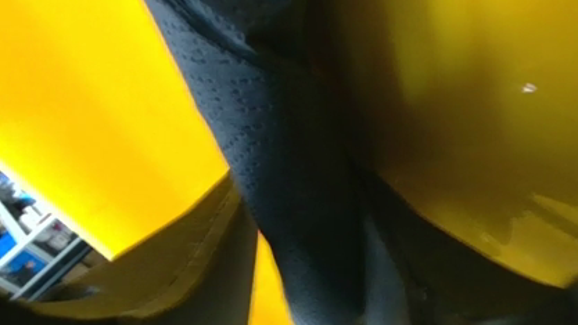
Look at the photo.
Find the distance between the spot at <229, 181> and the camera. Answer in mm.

132 mm

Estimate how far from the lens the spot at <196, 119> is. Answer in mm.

169 mm

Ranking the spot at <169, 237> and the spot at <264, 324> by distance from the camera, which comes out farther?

the spot at <264, 324>

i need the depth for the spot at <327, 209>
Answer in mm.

116 mm

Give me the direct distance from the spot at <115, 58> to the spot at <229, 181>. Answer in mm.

42 mm

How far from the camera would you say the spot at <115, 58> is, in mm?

143 mm

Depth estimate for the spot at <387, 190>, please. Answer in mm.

120 mm

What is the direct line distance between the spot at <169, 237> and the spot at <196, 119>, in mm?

73 mm

